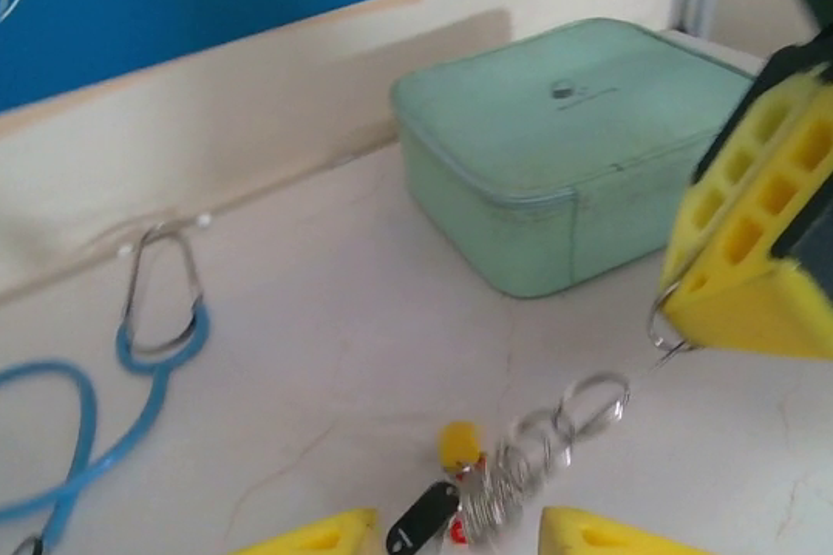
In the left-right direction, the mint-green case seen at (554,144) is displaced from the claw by 68 mm right.
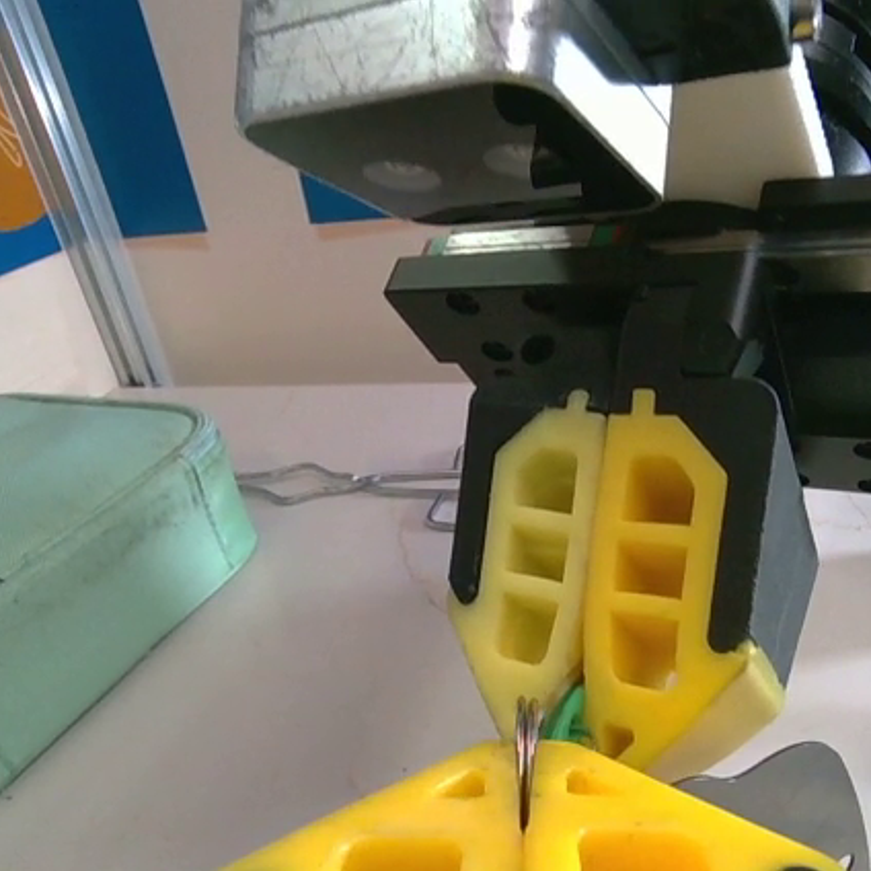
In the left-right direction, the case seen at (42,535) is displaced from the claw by 227 mm left.
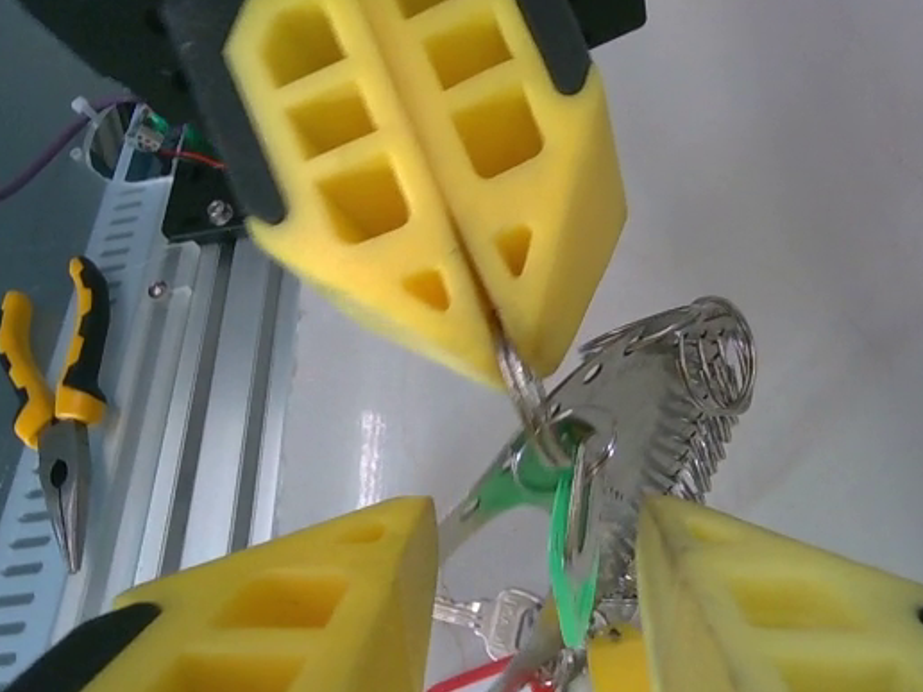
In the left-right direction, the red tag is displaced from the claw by 17 mm left.
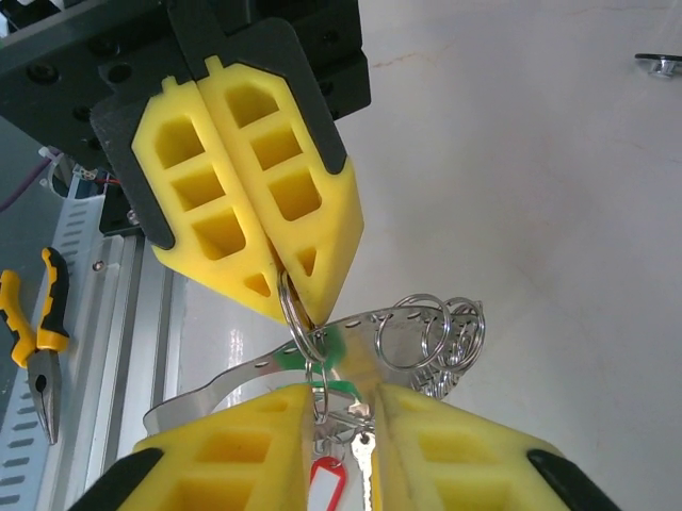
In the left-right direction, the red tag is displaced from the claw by 9 mm left.
